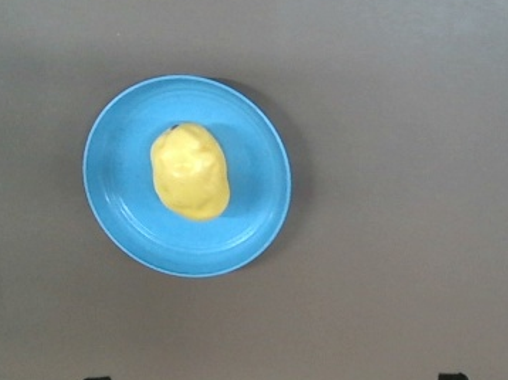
Prompt: How broad is the potato? Tell me briefly.
Response: Around 6.7 centimetres across.

Prompt: What distance is there between the plate seen at [260, 177] and the potato seen at [190, 173]? Tell me briefly.
Response: About 7.1 centimetres, straight-line.

